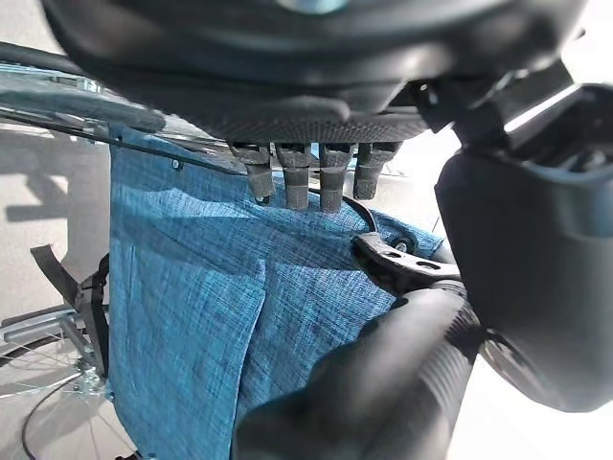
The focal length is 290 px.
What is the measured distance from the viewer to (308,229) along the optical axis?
0.235 metres

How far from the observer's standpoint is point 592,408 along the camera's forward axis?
73mm

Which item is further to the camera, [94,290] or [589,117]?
[94,290]

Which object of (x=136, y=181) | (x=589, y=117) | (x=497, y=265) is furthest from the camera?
(x=136, y=181)

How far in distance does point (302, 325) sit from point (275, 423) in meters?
0.168

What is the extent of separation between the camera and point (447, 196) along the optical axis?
0.231ft

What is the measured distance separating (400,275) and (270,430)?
94 millimetres

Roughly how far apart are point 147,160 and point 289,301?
0.243m

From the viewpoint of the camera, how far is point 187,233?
312 mm

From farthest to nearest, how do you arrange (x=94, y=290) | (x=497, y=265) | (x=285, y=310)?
(x=94, y=290) → (x=285, y=310) → (x=497, y=265)

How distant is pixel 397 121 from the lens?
0.072 metres

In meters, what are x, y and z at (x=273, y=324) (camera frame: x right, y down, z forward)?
(-0.040, 0.071, 0.245)

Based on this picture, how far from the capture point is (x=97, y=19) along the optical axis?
42 millimetres

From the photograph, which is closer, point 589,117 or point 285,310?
point 589,117

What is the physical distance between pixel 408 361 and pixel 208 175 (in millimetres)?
279

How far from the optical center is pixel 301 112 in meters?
0.064

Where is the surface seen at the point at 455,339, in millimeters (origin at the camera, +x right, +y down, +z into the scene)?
(37, 27, 80)

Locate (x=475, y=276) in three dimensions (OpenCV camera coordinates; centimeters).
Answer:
(4.1, 0.9, 7.7)

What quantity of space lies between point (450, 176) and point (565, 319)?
0.131ft

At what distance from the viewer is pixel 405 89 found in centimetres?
6.5

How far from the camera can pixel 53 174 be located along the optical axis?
569 mm

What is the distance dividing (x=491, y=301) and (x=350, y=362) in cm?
4.1

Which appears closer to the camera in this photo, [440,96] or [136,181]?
[440,96]
